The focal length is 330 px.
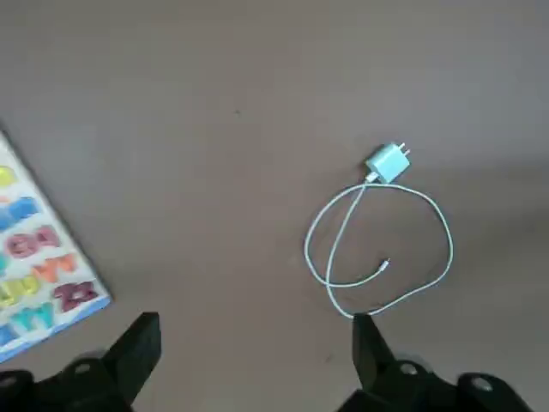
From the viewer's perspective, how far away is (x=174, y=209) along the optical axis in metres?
0.460

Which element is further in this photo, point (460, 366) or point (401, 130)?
point (460, 366)

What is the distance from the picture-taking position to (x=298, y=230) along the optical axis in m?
0.483

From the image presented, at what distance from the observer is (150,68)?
431 millimetres

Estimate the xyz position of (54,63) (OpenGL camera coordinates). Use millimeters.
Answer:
(-281, 186, -418)

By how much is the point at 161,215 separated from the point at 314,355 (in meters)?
0.313

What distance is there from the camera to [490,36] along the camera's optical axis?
0.472 meters

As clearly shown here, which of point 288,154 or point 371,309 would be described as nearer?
point 288,154

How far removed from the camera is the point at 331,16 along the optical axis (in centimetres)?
44.6

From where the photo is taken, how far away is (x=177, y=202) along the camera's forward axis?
459mm

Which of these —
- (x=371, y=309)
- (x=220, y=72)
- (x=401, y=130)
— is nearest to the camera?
(x=220, y=72)

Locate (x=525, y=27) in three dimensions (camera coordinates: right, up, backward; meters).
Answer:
(0.358, 0.263, -0.476)

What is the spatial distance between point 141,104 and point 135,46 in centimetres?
7.2

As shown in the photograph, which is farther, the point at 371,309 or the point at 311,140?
the point at 371,309

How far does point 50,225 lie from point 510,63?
687 mm

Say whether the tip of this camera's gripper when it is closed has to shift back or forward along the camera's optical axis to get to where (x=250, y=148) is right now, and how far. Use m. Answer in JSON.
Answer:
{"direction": "forward", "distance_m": 0.303}

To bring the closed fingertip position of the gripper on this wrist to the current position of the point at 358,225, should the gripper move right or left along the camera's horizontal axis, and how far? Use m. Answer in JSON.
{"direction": "right", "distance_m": 0.129}

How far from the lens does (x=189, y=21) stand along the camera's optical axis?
0.428m

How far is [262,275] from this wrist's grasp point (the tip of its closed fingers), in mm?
334

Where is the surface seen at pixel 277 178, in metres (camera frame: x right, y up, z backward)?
(0.002, 0.045, -0.469)

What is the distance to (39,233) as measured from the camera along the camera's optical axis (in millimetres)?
442

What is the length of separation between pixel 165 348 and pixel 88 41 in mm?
430

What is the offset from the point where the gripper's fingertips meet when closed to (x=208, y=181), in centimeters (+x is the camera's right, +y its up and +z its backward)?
(-8.5, 9.1, -30.4)

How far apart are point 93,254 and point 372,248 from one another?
399 mm

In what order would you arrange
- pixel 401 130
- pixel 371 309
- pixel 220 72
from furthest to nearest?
1. pixel 371 309
2. pixel 401 130
3. pixel 220 72

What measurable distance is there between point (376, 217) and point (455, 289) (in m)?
0.180

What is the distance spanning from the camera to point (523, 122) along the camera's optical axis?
1.628ft
